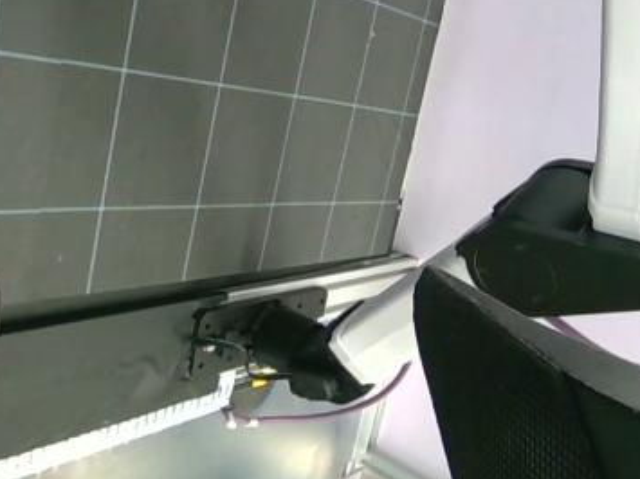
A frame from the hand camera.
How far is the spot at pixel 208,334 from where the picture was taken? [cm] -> It's about 67.0 cm away.
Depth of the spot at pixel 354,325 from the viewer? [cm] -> Approximately 61.3 cm.
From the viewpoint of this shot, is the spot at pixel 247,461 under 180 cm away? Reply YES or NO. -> YES
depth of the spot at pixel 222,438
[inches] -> About 29.6 in from the camera.
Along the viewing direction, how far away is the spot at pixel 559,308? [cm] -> Depth: 43.9 cm.
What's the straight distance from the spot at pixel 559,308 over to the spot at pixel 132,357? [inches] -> That's roughly 13.9 in.
